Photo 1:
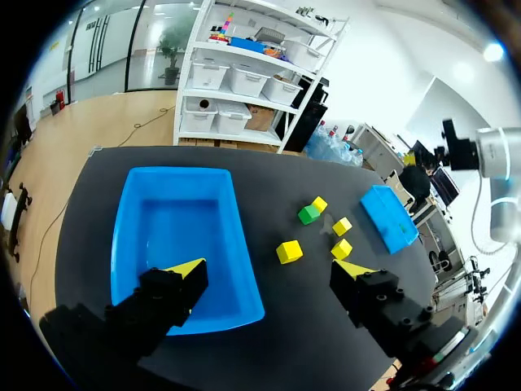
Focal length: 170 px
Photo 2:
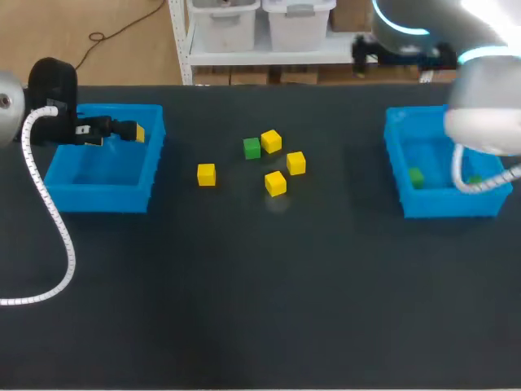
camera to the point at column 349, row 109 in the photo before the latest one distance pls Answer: ~226.9 cm
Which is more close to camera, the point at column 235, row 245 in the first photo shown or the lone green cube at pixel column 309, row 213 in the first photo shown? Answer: The point at column 235, row 245 in the first photo shown
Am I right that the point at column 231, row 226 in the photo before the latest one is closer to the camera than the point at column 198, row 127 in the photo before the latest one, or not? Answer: Yep
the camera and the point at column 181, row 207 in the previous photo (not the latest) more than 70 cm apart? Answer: Nope
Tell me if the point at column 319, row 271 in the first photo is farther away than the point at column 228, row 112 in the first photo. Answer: Nope
